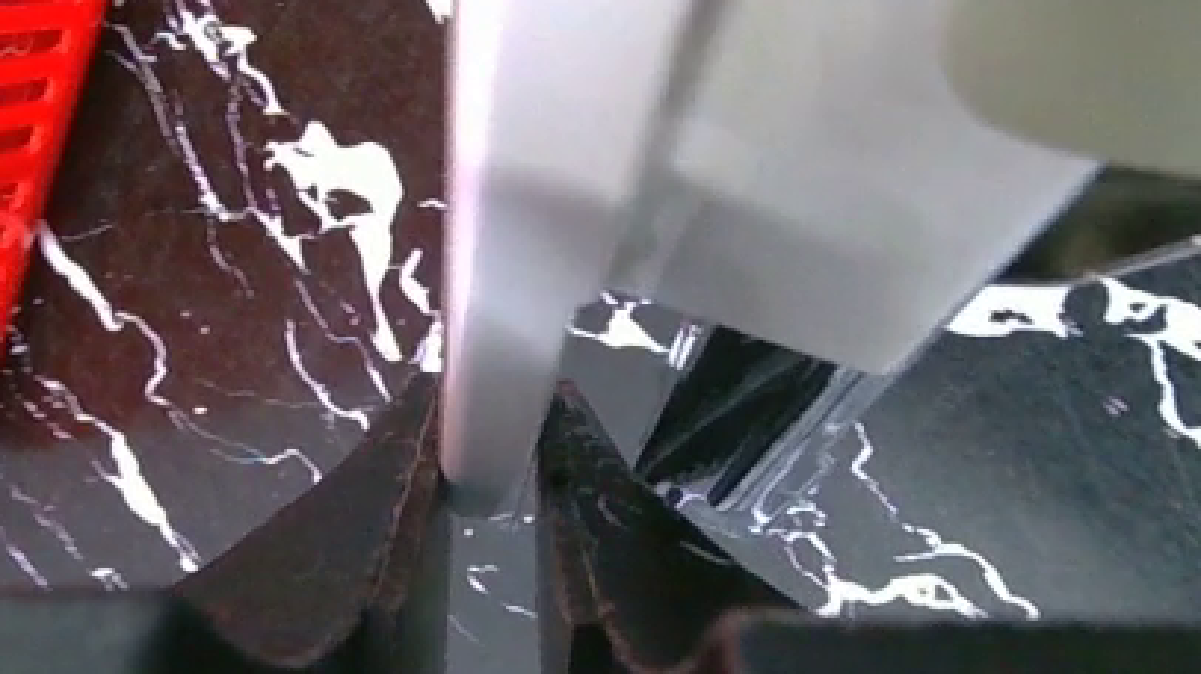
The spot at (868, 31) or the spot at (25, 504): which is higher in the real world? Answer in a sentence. The one that's higher is the spot at (868, 31).
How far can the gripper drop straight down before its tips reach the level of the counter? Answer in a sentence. The tool tip's height over the counter is 79 mm.
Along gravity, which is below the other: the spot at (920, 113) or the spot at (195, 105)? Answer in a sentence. The one that's lower is the spot at (195, 105).
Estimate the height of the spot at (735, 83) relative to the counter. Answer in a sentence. Relative to the counter, the height of the spot at (735, 83) is 123 mm.
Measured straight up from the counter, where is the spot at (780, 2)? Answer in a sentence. Relative to the counter, the height of the spot at (780, 2) is 126 mm.
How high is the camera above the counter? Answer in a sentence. The camera is 195 mm above the counter.
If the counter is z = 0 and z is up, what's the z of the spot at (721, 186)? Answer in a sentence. Measured up from the counter, the spot at (721, 186) is at 116 mm.
